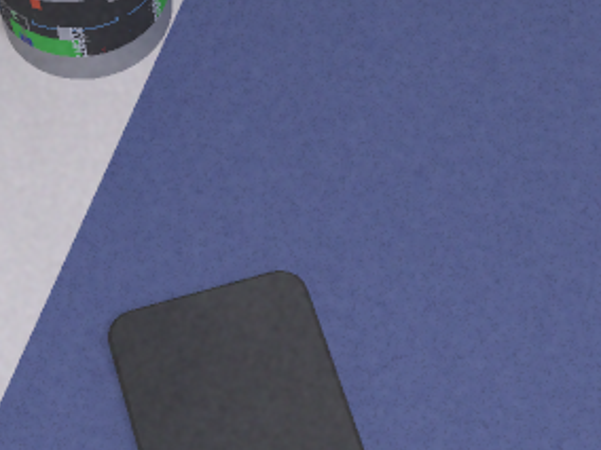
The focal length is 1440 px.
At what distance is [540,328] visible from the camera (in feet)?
1.65

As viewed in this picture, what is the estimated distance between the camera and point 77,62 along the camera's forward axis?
540 mm

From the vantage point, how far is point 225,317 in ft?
1.62

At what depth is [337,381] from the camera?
48.4 cm

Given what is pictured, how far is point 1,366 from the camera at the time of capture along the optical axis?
49.3 centimetres

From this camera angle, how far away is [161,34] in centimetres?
55.7
